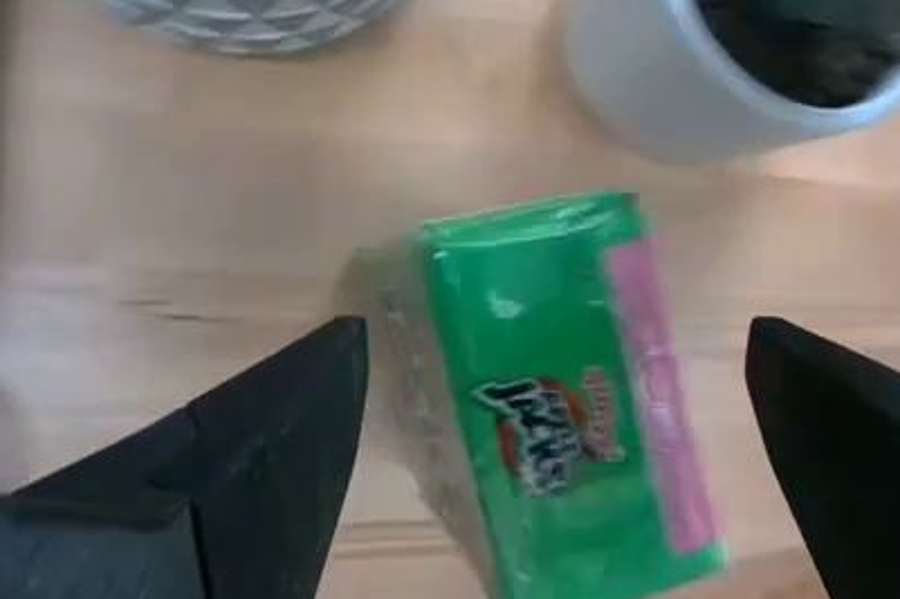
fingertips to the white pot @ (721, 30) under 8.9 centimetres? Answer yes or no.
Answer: No.
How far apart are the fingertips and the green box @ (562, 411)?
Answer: Roughly 2 centimetres.
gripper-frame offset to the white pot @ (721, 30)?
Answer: 5 centimetres to the right, then 4 centimetres up, then 11 centimetres forward.
